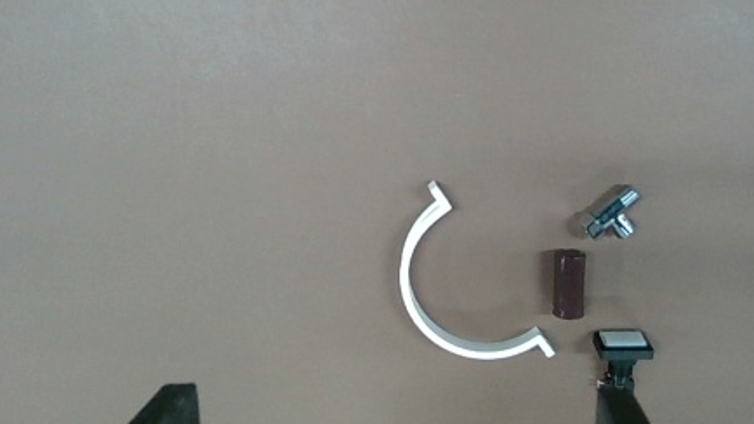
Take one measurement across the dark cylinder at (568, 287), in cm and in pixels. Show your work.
Physical size ≈ 6.5 cm
Endpoints: (567, 319), (570, 249)
Apparent size = √((570 - 567)² + (319 - 249)²) = 70 px
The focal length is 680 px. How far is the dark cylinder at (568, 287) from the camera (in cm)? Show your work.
Depth = focal length × physical size / apparent size = 680 × 6.5 / 70 = 63.1 cm
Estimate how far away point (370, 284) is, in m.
0.644
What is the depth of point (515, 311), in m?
0.651
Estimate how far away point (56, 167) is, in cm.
62.0
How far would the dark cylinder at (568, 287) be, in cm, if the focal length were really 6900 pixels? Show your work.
Depth = focal length × physical size / apparent size = 6900 × 6.5 / 70 = 640.7 cm
